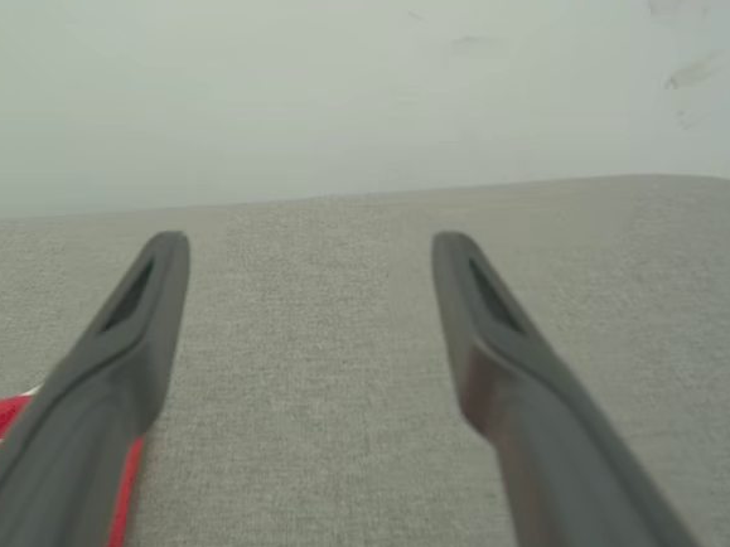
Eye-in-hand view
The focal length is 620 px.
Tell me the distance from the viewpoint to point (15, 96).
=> ~21.5 in
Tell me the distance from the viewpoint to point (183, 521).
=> ~9.4 in
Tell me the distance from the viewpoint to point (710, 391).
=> ~11.5 in
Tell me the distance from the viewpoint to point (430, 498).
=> ~9.8 in
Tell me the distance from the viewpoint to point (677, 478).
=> ~10.2 in
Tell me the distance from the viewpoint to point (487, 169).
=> ~24.7 in
